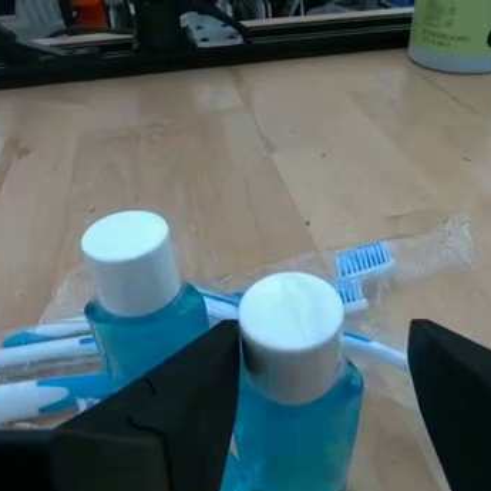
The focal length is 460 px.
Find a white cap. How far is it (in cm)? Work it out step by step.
Position in the image: (292, 308)
Opposite edges: (291, 272), (291, 403)
Size in the image = 403 - 272 = 131 px
Actual size ≈ 2.9 cm
Distance from the camera = focal length * actual size / size in the image = 460 * 2.9 / 131 = 10.2 cm
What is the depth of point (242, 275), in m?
0.240
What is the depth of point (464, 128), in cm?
36.8
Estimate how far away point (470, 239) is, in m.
0.259
